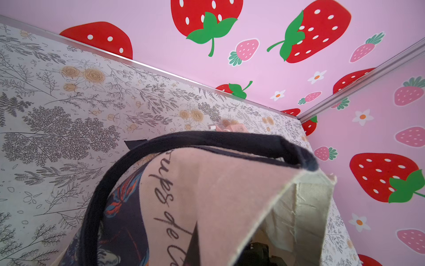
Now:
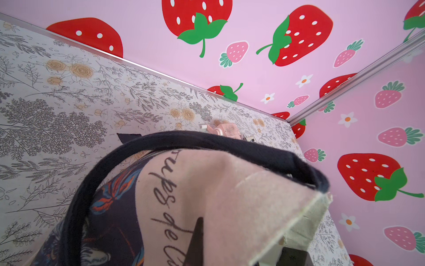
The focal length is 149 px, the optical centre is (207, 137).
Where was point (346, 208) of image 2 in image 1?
[357, 208]
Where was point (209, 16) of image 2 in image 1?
[219, 15]
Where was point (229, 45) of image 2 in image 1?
[239, 43]
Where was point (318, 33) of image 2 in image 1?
[334, 28]
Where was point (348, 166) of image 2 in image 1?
[361, 166]
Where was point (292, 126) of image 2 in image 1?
[302, 123]
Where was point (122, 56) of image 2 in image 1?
[132, 57]
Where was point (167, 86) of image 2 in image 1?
[175, 87]
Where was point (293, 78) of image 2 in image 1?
[305, 74]
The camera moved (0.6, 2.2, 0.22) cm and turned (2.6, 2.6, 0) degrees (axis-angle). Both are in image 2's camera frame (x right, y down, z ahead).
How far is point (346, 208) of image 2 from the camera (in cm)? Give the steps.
Same point in image 1: (357, 208)
Lens distortion: small, but non-square pixels can throw off triangulation
Depth by eye: about 60.9 cm
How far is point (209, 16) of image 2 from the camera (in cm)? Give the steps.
Same point in image 1: (219, 15)
Lens distortion: small, but non-square pixels can throw off triangulation
Depth by eye: about 36.2 cm
